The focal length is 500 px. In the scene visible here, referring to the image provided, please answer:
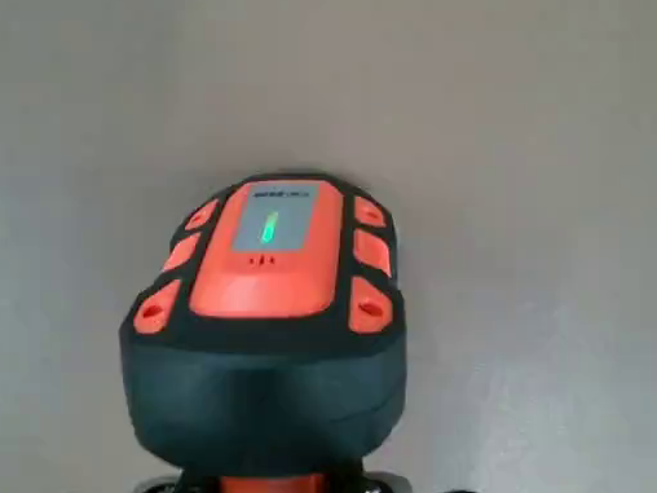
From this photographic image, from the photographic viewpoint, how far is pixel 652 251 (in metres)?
0.185

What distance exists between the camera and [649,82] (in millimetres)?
181

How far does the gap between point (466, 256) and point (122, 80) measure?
0.461ft

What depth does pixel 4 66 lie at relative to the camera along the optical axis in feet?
0.594

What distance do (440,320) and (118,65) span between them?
15.0 cm

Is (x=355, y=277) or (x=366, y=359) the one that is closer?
(x=366, y=359)

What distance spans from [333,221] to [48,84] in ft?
0.397

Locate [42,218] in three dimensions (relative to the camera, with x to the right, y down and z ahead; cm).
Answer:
(-10.8, -1.1, 18.5)

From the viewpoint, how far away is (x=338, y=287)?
12.1 centimetres

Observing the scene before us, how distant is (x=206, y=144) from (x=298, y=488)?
0.121 m

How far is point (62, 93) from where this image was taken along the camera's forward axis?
0.596ft

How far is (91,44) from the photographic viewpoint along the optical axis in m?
0.180

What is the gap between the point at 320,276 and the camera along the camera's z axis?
0.121 m

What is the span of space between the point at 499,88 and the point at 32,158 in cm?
17.2

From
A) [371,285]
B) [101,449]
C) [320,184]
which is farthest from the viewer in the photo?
[101,449]

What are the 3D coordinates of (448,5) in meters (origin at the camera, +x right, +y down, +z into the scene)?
(0.042, -0.084, 0.179)

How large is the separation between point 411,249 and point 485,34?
0.260 ft

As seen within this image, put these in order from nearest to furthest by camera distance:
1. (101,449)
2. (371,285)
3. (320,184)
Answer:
1. (371,285)
2. (320,184)
3. (101,449)

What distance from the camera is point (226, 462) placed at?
100 mm

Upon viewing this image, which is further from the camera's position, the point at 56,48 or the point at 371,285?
the point at 56,48

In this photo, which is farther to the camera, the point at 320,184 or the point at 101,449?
the point at 101,449

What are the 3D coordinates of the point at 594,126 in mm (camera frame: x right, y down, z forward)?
(94, -43, 182)

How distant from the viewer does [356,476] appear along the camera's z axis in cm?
11.9
